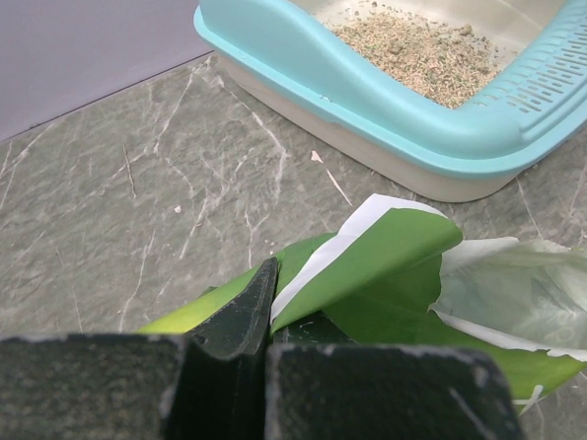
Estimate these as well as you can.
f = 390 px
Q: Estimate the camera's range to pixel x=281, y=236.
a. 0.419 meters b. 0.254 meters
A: a
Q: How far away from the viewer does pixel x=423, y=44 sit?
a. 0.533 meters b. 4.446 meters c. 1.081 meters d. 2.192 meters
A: a
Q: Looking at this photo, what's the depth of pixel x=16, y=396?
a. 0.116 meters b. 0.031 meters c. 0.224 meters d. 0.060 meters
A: b
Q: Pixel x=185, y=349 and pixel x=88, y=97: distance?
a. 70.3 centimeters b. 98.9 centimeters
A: a
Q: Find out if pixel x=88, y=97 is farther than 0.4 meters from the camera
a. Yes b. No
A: a
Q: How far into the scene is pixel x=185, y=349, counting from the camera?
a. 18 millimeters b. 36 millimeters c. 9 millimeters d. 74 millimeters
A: b
